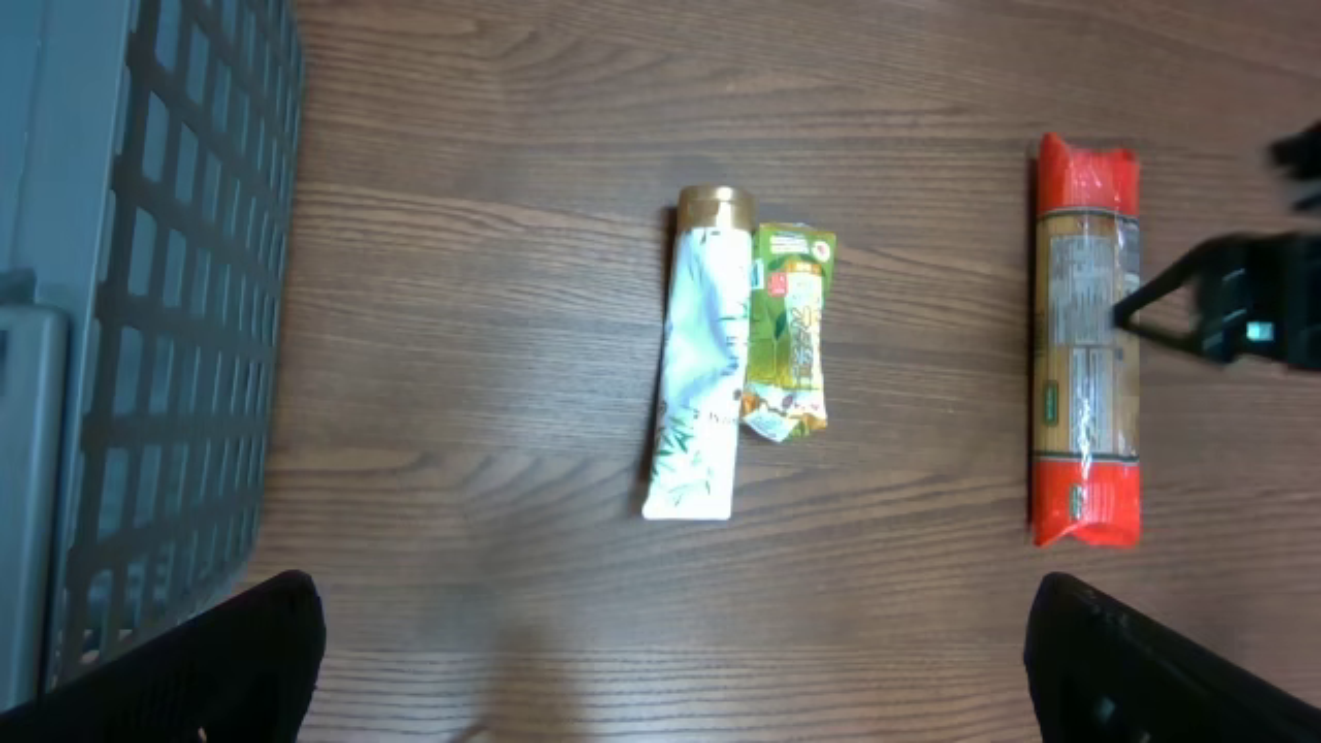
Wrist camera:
Okay, and how long is the green packet? In inches, please. A rough figure will do. Write numbers in words.
five inches

